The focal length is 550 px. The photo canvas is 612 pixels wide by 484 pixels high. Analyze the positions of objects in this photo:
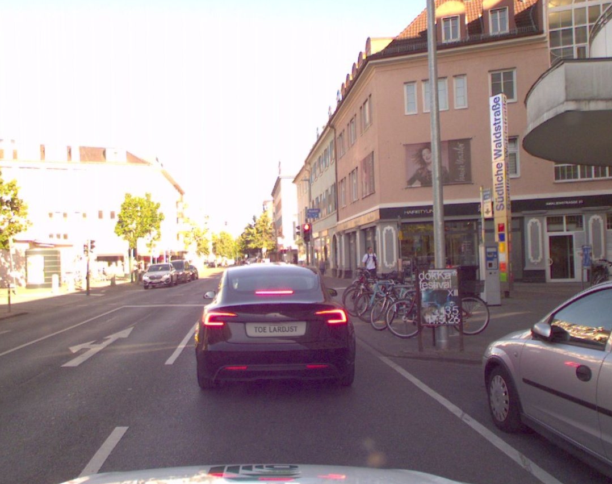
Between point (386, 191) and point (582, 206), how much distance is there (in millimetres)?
8461

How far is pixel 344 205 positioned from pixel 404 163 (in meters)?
11.3

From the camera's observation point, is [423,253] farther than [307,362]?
Yes

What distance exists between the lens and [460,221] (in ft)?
89.7

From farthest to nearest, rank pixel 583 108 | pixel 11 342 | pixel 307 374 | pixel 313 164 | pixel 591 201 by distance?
pixel 313 164 > pixel 591 201 > pixel 11 342 > pixel 583 108 > pixel 307 374

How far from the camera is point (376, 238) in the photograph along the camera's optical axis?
28.5 metres

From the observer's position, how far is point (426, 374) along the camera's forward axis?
712 cm

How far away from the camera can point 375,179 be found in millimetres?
28866

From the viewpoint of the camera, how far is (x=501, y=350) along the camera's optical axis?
16.3 feet

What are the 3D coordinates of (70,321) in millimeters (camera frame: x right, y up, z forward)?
(-6581, -2175, 14526)

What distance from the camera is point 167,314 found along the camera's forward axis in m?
15.5

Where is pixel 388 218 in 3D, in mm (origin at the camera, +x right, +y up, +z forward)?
(3810, 1098, 27727)

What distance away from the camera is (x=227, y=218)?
64313 mm

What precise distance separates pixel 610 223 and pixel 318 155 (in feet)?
90.3

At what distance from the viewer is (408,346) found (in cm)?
918

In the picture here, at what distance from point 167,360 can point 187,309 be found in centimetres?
854

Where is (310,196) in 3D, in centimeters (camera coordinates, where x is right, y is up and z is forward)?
(4, 460, 5698)

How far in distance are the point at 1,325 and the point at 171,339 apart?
7108 mm

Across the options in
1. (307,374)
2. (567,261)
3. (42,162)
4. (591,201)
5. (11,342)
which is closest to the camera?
(307,374)

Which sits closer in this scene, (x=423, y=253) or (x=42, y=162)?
(x=423, y=253)

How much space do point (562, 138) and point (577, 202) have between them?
15.5m

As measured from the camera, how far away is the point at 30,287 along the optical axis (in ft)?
114
